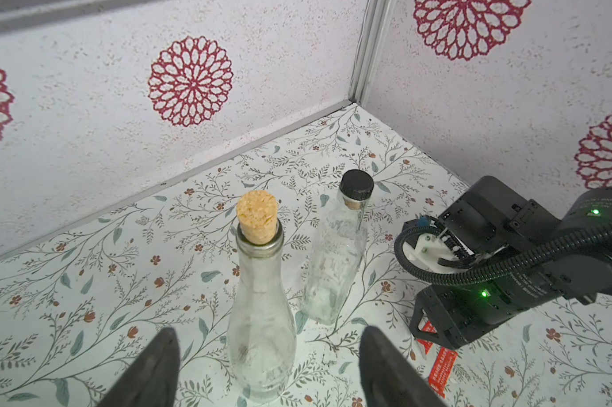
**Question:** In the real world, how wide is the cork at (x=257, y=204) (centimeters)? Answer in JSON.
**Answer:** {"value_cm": 2.0}

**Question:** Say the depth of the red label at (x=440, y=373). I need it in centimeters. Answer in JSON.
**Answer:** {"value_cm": 39.5}

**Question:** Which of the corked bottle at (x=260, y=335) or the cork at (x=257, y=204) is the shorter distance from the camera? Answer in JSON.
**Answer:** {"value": "cork"}

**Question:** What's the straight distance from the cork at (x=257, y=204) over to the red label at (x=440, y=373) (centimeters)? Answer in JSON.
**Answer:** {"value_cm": 40.9}

